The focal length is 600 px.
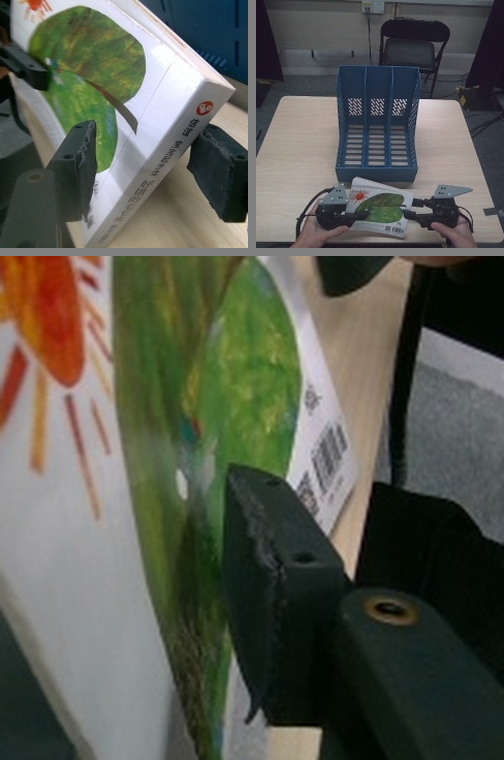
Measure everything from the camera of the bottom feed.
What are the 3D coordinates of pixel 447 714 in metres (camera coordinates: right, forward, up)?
(0.015, 0.054, -0.017)

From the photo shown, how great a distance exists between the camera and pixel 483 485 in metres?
1.70

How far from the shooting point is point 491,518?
162.9cm

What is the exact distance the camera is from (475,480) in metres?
1.70

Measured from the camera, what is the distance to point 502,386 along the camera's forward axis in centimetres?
208.6

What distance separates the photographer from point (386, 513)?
33.7 cm

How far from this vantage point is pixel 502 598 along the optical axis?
0.33 metres

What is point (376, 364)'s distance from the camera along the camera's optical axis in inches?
11.85

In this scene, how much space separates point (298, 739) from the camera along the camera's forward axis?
0.17m

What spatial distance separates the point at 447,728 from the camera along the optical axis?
0.05 meters
